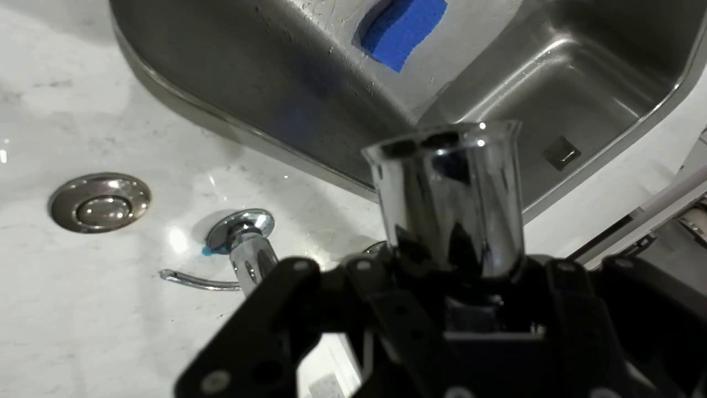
Please report the distance between the lens and point (621, 88).
A. 1311 mm B. 697 mm
B
Can you tell how much farther the camera is from point (359, 176) than from point (1, 195)?
A. 196 mm B. 321 mm C. 120 mm D. 73 mm
A
Guess how far point (188, 55) is from the lens.
A. 158 mm B. 247 mm
B
is point (116, 141) closer than 260 mm to the camera
A. Yes B. No
A
